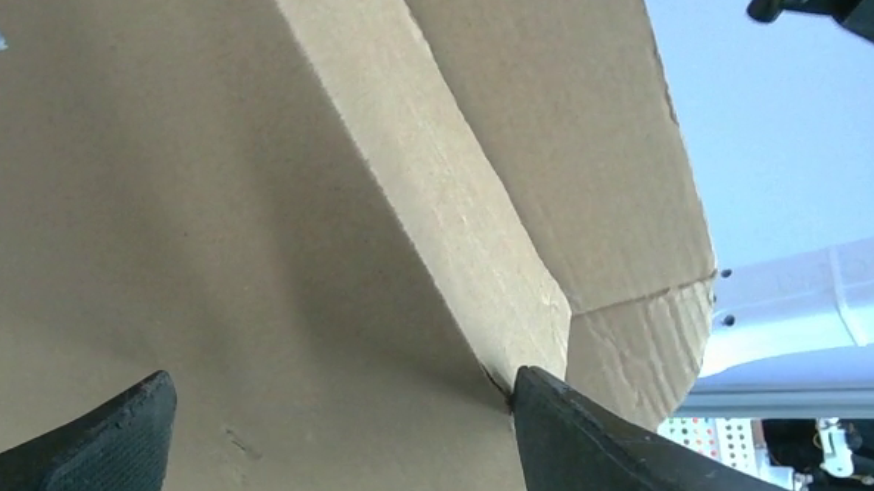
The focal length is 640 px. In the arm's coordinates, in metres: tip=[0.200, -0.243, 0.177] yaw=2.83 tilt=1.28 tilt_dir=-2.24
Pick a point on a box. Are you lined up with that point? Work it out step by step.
Box: at (288, 173)
Going straight down, the gripper lands at: (347, 382)
Offset right in the image ≈ -0.036 m
Offset up in the image ≈ 0.036 m
Image right, in the arm's axes = (cos(yaw), sin(yaw)) = (cos(2.83), sin(2.83)) = (-0.952, 0.307)
Image up, in the arm's axes = (-sin(yaw), cos(yaw)) = (-0.307, -0.952)
Move = offset right × image right + offset up × image up = -0.036 × (-0.952, 0.307) + 0.036 × (-0.307, -0.952) = (0.023, -0.045) m
New position = tip + move = (0.200, -0.243) + (0.023, -0.045) = (0.223, -0.288) m
Length of the move = √(0.023² + (-0.045)²) = 0.051 m
Lined up (within 0.02 m)? 0.051 ≥ 0.02, so no
